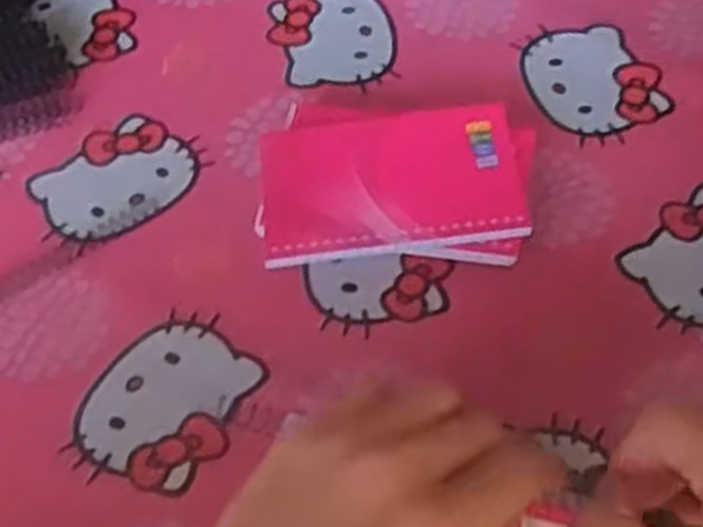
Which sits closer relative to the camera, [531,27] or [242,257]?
[242,257]

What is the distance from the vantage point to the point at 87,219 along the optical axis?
0.57 meters

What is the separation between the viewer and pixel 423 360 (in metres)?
0.50

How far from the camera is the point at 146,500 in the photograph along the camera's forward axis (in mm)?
479

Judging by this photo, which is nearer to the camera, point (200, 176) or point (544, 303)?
point (544, 303)

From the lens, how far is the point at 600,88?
582 mm

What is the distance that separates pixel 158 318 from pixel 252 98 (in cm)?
14.8

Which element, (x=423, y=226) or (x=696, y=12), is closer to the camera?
(x=423, y=226)

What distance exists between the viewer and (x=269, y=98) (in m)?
0.60

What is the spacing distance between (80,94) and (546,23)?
28.0cm

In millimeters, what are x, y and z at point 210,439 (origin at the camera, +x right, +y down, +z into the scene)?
(-64, 81, 490)

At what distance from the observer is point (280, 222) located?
0.52 metres

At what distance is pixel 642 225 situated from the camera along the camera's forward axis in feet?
1.74

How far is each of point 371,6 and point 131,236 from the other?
207mm

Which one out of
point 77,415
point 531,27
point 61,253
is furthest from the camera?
point 531,27

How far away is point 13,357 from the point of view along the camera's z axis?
52.4 centimetres

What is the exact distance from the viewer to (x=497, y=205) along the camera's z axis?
20.26 inches

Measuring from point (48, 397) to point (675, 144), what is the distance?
0.35 m

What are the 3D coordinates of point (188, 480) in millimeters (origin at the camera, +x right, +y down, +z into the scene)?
(-73, 97, 480)

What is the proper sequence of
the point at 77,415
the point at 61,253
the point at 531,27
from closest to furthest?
1. the point at 77,415
2. the point at 61,253
3. the point at 531,27

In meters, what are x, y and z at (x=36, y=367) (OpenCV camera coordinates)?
(-0.152, 0.049, 0.520)

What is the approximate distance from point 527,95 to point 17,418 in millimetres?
317

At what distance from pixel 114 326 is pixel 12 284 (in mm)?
62
